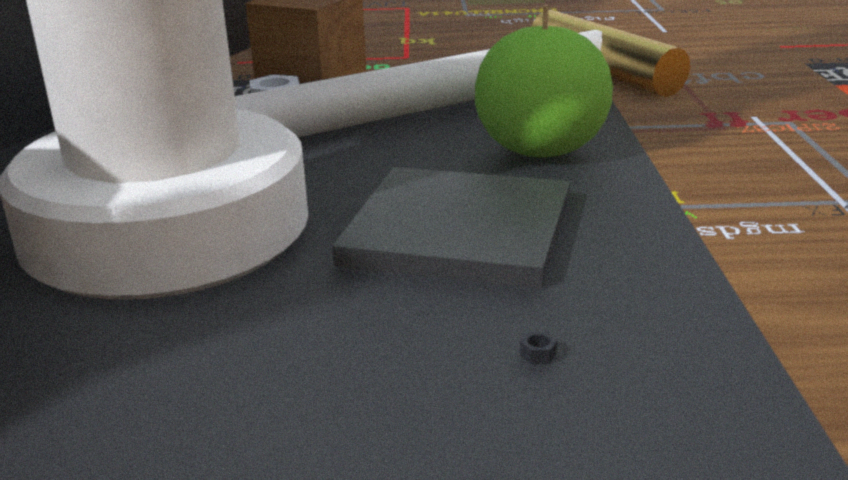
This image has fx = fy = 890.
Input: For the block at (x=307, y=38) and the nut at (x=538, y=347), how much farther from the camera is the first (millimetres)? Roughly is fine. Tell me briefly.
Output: About 227 millimetres further away.
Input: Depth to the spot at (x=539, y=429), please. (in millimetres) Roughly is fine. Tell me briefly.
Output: Estimated at 237 millimetres.
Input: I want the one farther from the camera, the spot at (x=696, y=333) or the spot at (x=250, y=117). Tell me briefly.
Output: The spot at (x=250, y=117).
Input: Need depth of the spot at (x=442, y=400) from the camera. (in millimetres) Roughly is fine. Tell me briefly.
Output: The camera is 249 millimetres from the spot at (x=442, y=400).
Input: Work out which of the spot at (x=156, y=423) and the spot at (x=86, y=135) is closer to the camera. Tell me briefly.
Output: Looks like the spot at (x=156, y=423).
